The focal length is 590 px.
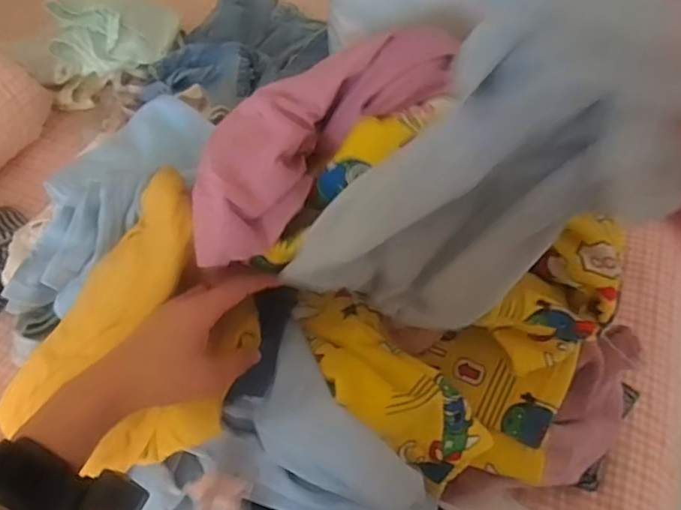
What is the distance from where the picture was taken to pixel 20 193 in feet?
2.581

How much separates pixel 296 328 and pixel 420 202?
0.632ft

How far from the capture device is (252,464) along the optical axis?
1.574 ft

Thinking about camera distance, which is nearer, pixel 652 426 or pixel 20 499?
pixel 20 499

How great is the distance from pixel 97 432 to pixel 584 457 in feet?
1.293

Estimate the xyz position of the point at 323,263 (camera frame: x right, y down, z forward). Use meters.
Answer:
(-0.011, 0.006, 0.382)

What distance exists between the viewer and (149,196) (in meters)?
0.435

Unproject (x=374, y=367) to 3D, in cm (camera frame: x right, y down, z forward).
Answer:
(2.4, 8.3, 43.1)

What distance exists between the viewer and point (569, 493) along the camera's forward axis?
54.2cm

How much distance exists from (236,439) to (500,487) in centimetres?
22.4

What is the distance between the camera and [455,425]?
0.439 metres

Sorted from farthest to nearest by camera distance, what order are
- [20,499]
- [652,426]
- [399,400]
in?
[652,426] > [399,400] > [20,499]

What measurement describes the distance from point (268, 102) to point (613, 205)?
252 millimetres

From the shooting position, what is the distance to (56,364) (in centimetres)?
46.2

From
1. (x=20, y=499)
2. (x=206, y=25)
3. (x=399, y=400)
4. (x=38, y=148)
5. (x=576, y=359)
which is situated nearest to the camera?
(x=20, y=499)

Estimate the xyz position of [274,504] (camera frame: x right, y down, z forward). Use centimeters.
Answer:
(-5.5, 20.6, 48.0)

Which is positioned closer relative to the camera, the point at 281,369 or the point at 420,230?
the point at 420,230

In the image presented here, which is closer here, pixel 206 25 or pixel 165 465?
pixel 165 465

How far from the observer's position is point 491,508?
1.684ft

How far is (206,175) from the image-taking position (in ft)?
1.350

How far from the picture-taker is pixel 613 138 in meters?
0.264

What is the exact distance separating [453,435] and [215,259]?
21.8 centimetres

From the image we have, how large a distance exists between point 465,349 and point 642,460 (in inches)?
8.51
